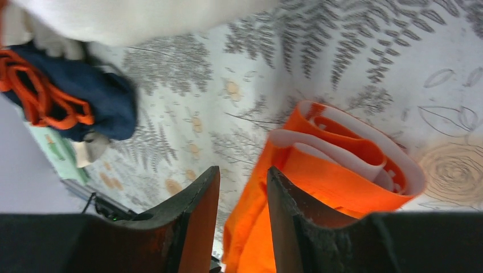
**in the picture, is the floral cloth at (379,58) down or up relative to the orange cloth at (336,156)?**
Up

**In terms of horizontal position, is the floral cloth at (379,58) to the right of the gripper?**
Yes

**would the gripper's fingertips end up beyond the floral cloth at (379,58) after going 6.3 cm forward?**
Yes

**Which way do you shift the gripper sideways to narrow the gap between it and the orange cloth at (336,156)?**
Right

